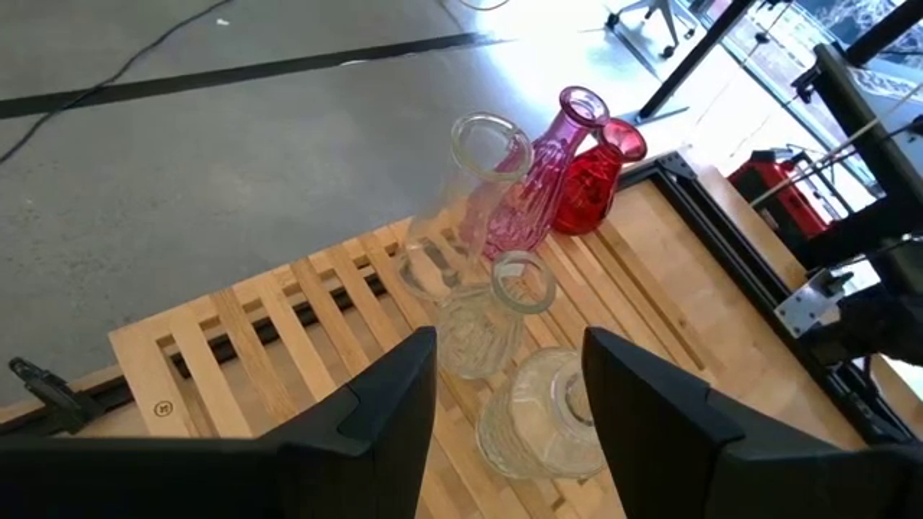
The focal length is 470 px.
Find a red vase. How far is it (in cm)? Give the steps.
Location: (592, 178)
Edges: (561, 231), (630, 125)
Size in pixels = sqrt((630 - 561)^2 + (231 - 125)^2) = 126 px
Real size ≈ 10.8 cm
Depth = focal length * real size / size in pixels = 470 * 10.8 / 126 = 40.3 cm
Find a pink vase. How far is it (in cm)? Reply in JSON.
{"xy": [524, 215], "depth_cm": 36.2}
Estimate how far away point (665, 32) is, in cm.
295.4
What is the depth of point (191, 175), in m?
1.443
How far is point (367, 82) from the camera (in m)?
1.932
